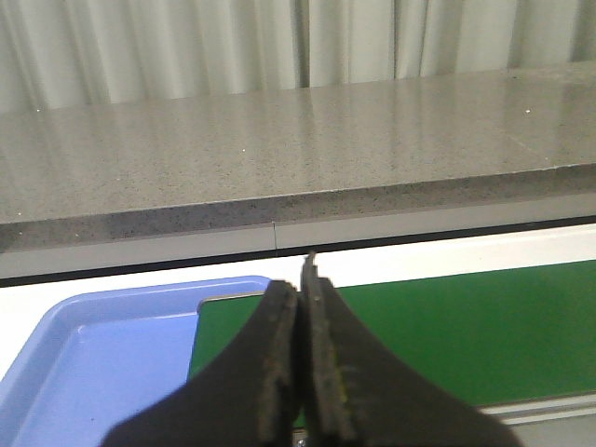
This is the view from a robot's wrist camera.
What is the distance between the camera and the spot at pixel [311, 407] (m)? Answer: about 0.086 m
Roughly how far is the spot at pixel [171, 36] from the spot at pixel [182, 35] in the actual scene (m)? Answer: about 0.029 m
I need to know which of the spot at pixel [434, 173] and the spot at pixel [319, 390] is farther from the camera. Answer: the spot at pixel [434, 173]
